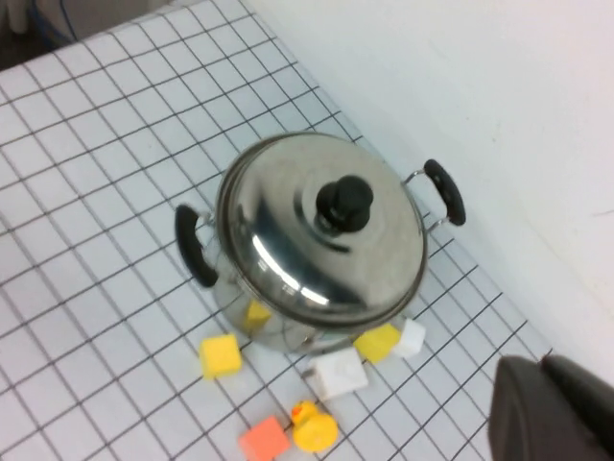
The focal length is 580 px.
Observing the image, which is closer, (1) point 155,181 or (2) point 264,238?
(2) point 264,238

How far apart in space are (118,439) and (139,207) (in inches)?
9.79

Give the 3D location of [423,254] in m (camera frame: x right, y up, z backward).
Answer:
(0.117, -0.012, -0.574)

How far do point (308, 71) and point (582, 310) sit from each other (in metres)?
0.482

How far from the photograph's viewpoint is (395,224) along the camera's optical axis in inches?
22.11

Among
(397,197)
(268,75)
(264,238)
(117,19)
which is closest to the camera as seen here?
(264,238)

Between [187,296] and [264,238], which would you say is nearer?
[264,238]

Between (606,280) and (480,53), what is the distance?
0.981 feet

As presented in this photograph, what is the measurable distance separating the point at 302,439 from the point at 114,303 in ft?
0.775

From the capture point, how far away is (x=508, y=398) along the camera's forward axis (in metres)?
0.105

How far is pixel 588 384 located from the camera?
3.96 inches

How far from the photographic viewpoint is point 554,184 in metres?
0.657

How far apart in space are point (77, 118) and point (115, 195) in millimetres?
108

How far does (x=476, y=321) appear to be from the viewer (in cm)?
74.4

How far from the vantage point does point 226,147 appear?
2.400ft

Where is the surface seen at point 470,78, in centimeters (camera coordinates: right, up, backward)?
(18.5, 18.5, -65.6)

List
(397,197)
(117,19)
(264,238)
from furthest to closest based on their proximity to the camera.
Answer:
(117,19) → (397,197) → (264,238)

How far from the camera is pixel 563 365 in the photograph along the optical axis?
109 millimetres

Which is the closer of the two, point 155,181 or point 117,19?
point 155,181

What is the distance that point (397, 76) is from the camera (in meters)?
0.726

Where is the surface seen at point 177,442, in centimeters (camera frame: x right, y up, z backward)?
(-12.3, -19.3, -56.7)

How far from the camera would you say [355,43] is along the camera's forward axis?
2.446ft

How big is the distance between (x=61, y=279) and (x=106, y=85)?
0.835 feet
